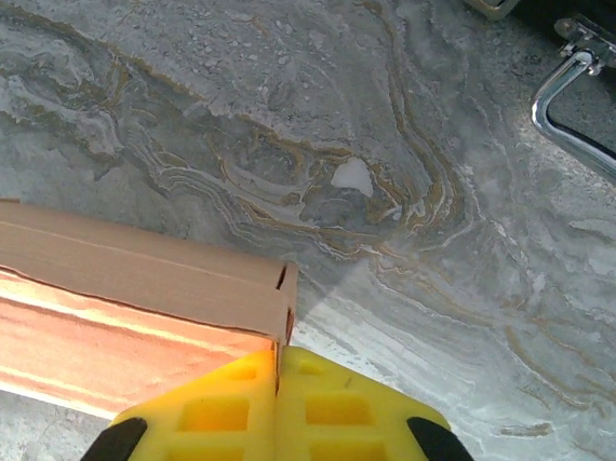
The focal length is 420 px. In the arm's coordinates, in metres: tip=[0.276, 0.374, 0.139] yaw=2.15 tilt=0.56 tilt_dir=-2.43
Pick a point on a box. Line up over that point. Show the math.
Box: at (40, 293)
Spot straight below the gripper: (296, 310)
Offset right in the picture: about -0.052 m
Offset up in the picture: about 0.019 m
Picture right, in the arm's axes = (cos(yaw), sin(yaw)) = (cos(2.15), sin(2.15)) = (-0.547, 0.837)
Picture up, in the arm's axes = (-sin(yaw), cos(yaw)) = (-0.837, -0.547)
Move = offset right * picture right + offset up * picture up = -0.052 * (-0.547, 0.837) + 0.019 * (-0.837, -0.547) = (0.013, -0.054) m
Goal = tip + move = (0.276, 0.374) + (0.013, -0.054) = (0.289, 0.320) m
Distance to move = sqrt(0.013^2 + (-0.054)^2) = 0.056 m
Already lined up (within 0.02 m)? 0.056 >= 0.02, so no
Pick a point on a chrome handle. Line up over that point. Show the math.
Chrome handle: at (596, 156)
Spot straight below the gripper: (296, 310)
Offset right in the picture: about 0.146 m
Offset up in the picture: about 0.072 m
Picture right, in the arm's axes = (cos(yaw), sin(yaw)) = (cos(2.15), sin(2.15)) = (-0.547, 0.837)
Picture up, in the arm's axes = (-sin(yaw), cos(yaw)) = (-0.837, -0.547)
Move = offset right * picture right + offset up * picture up = 0.146 * (-0.547, 0.837) + 0.072 * (-0.837, -0.547) = (-0.140, 0.083) m
Goal = tip + move = (0.276, 0.374) + (-0.140, 0.083) = (0.136, 0.457) m
Distance to move = sqrt((-0.140)^2 + 0.083^2) = 0.163 m
Already lined up (within 0.02 m)? 0.163 >= 0.02, so no
